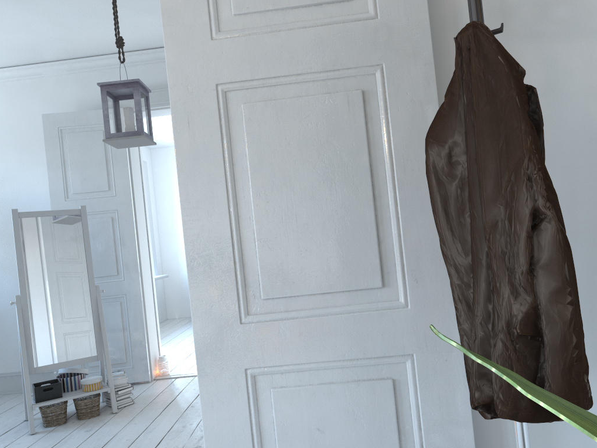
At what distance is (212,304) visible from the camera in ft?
4.27

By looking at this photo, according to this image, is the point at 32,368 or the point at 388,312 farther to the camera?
the point at 32,368

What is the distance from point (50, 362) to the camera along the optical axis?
11.7ft

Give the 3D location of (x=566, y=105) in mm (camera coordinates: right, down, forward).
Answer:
(691, -305, 1344)

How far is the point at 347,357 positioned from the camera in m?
1.28

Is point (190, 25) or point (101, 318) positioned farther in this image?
point (101, 318)

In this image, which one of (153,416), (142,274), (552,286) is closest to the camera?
(552,286)

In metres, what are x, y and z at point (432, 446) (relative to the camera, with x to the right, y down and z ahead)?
(0.33, 0.54, 1.26)

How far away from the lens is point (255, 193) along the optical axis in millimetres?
1301

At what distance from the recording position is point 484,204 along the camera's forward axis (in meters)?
0.90

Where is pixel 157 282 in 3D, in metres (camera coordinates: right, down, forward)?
(-2.23, 0.94, 8.24)

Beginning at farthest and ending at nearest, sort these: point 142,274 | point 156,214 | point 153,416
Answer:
point 156,214 → point 142,274 → point 153,416

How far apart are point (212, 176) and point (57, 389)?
2883 mm

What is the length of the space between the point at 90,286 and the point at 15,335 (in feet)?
4.40

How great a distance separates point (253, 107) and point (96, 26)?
10.4ft

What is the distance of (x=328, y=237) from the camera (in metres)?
1.29

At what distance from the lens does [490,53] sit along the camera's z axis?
0.93 meters

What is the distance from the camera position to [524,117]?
2.88 feet

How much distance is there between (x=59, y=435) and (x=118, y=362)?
1.10 meters

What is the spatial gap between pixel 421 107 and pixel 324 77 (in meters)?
0.25

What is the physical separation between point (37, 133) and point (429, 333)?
14.3ft

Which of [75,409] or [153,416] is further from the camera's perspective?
[75,409]

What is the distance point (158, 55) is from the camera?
445cm
